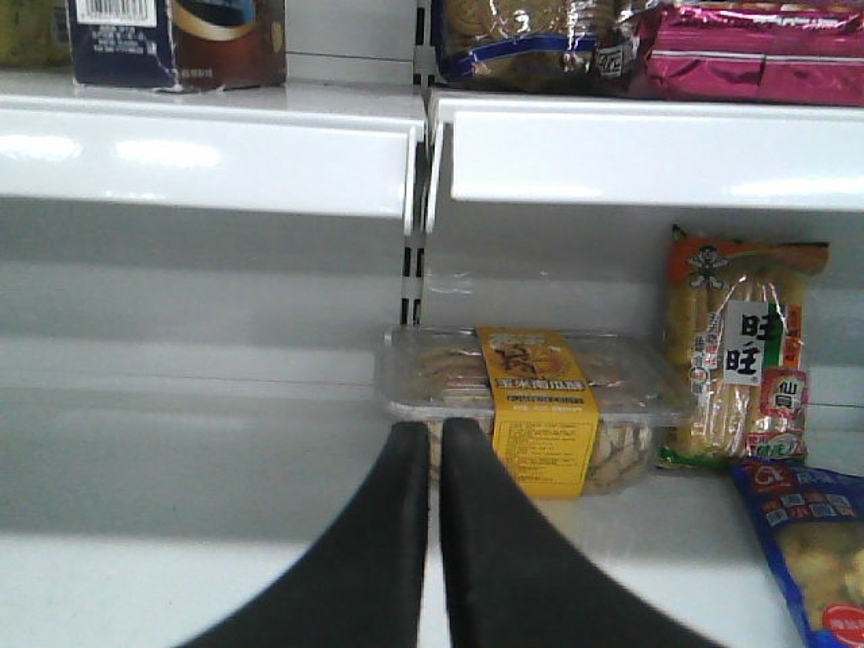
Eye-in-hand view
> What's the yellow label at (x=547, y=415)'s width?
~7.5 centimeters
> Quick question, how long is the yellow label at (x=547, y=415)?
~14.8 centimeters
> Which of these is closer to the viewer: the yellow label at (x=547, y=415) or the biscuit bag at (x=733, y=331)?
the yellow label
